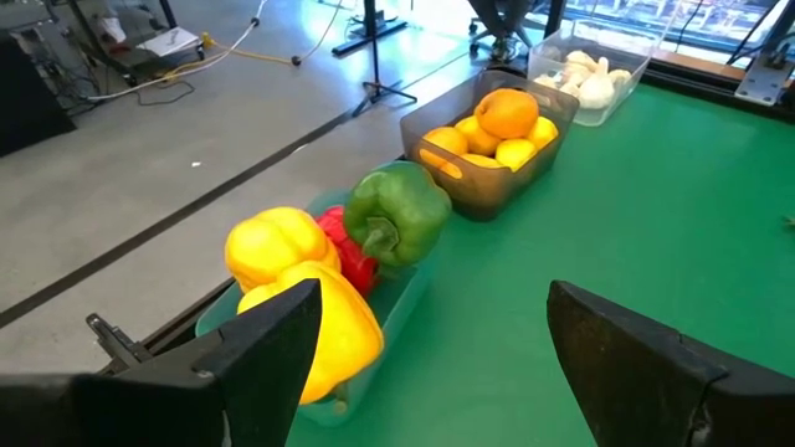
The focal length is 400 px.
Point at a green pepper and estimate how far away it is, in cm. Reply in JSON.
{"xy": [399, 206], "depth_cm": 28.5}
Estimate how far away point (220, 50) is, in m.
2.87
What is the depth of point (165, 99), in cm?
239.5
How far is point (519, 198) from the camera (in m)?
0.48
